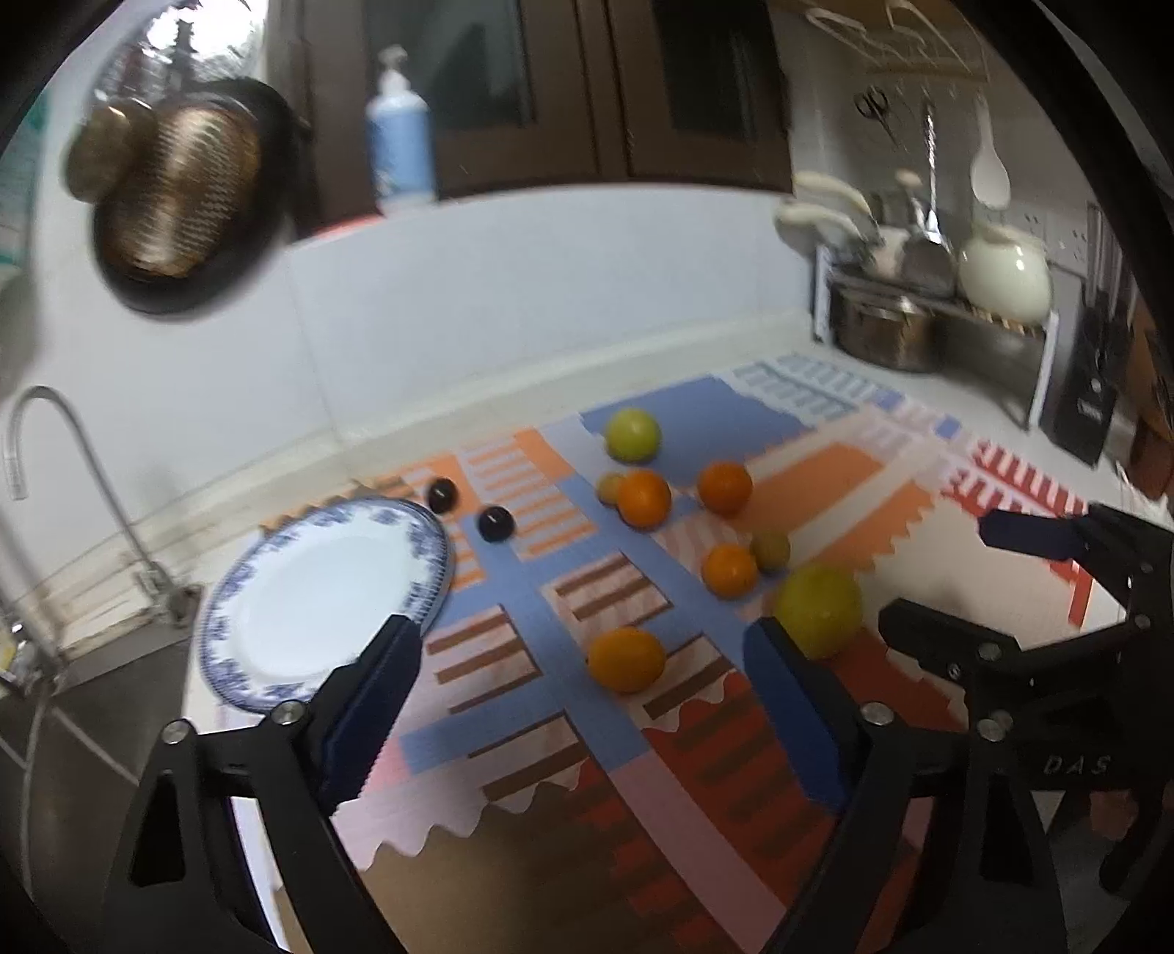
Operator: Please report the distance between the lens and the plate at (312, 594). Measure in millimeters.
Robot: 287 mm, roughly.
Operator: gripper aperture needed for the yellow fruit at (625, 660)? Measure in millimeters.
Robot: That'd be about 38 mm.
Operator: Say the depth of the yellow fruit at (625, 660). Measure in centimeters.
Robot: I'd say 20.3 cm.
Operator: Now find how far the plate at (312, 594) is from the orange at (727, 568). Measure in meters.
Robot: Estimated: 0.288 m.
